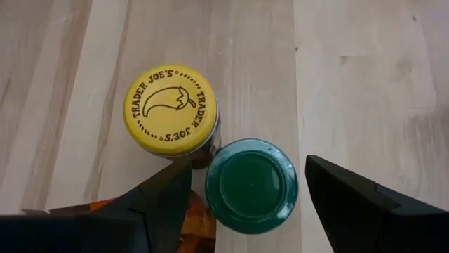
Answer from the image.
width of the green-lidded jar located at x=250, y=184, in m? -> 0.044 m
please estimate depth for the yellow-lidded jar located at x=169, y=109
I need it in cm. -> 11.7 cm
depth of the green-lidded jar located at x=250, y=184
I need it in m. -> 0.107 m
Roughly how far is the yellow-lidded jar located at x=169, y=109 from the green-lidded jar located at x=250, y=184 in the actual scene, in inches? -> 2.2 in
